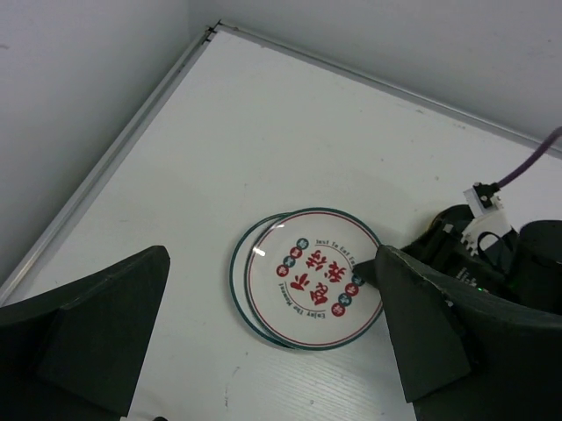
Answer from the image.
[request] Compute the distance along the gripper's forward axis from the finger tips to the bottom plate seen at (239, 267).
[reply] That'd be 14.5 cm.
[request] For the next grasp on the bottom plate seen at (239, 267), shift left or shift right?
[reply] Looks like left.
